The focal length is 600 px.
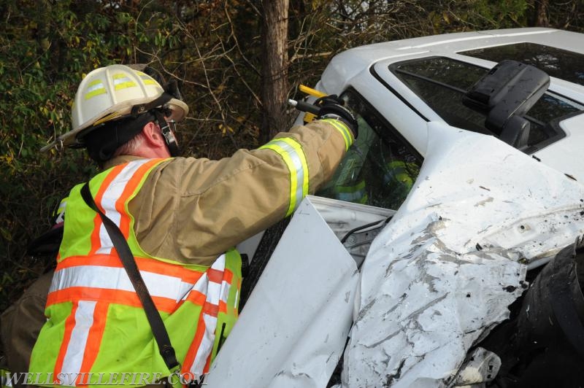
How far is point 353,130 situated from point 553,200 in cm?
101

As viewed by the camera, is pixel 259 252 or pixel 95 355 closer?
pixel 95 355

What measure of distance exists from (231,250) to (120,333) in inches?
19.6

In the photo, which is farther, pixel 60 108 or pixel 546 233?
pixel 60 108

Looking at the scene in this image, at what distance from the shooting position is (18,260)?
15.7 feet

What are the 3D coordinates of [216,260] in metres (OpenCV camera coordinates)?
(-0.27, 0.24, 2.14)

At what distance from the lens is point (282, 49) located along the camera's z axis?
15.1ft

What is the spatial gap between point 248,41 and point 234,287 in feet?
13.4

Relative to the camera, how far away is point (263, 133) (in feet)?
16.1

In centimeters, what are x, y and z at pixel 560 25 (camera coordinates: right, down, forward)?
(263, -165, 593)

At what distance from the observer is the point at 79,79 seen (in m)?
5.05

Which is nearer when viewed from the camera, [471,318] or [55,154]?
[471,318]

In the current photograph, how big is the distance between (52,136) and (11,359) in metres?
3.06

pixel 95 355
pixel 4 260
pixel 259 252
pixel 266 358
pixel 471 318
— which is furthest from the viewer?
pixel 4 260

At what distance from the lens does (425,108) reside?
215 centimetres

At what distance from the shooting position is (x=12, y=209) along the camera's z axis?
4836 mm

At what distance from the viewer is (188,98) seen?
5730 millimetres

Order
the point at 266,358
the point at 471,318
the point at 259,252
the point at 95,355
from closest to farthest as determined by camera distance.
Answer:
the point at 471,318 → the point at 266,358 → the point at 95,355 → the point at 259,252

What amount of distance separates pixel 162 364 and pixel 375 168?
1091mm

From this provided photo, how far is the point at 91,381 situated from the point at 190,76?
161 inches

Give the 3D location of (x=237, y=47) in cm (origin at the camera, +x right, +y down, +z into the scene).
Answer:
(-48, -128, 531)

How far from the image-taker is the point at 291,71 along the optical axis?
5.21 m

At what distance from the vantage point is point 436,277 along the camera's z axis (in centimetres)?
143
